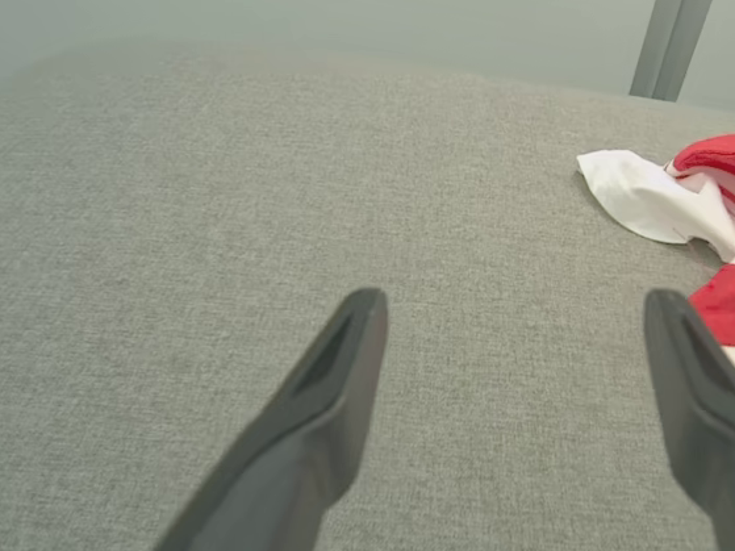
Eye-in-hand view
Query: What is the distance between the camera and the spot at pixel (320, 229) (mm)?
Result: 306 millimetres.
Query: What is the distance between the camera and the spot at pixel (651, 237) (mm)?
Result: 304 millimetres.
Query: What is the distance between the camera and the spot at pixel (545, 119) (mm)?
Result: 414 millimetres.
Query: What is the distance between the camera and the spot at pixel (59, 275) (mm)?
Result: 285 millimetres.
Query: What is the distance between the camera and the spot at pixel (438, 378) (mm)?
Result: 243 millimetres.
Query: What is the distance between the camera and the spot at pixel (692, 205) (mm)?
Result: 284 millimetres.
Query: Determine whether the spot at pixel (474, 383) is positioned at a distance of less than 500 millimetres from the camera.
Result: Yes.
